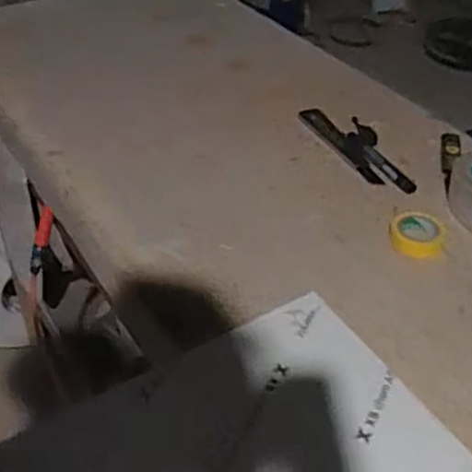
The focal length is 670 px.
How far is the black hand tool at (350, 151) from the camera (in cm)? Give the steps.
Edges: (315, 108), (410, 194)
True size across the line of sight ~ 16.7 cm
Size in pixels = sqrt((410 - 315)**2 + (194 - 108)**2) = 128 px
Depth = focal length * true size / size in pixels = 670 * 16.7 / 128 = 87.4 cm
